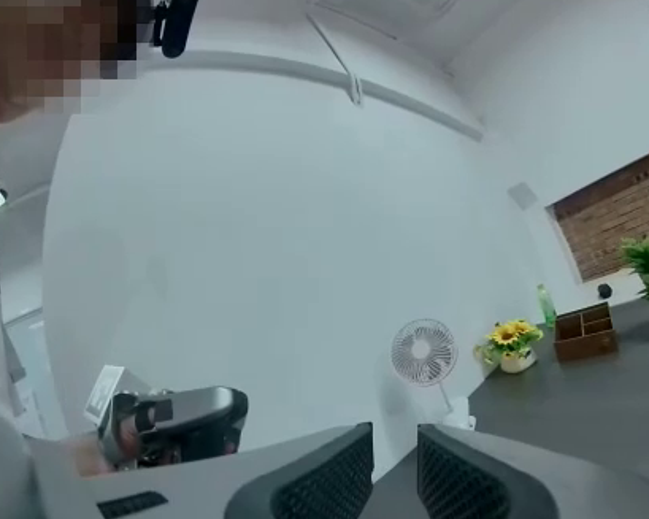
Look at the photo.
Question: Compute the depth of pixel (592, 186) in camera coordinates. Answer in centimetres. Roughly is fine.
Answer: 128 cm

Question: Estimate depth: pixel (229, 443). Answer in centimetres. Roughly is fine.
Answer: 21 cm

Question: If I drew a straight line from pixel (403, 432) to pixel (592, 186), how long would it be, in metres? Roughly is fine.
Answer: 2.43 m

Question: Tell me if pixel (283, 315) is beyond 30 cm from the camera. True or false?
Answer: true

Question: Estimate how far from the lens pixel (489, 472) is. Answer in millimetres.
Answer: 43 mm

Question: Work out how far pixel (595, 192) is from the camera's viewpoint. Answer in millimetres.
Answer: 1265 mm

